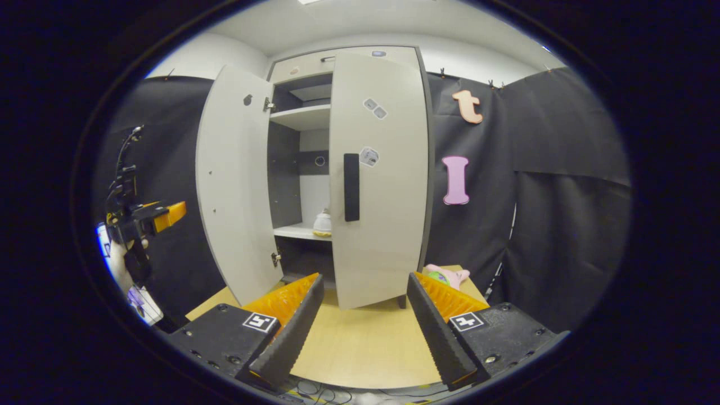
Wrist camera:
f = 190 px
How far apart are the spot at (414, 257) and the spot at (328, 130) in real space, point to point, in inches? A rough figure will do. 27 inches
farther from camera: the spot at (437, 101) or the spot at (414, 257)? The spot at (437, 101)
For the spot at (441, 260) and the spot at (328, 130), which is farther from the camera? The spot at (441, 260)
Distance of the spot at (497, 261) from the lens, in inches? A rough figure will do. 37 inches
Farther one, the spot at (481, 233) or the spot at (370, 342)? The spot at (481, 233)
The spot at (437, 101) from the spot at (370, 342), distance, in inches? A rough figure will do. 53 inches
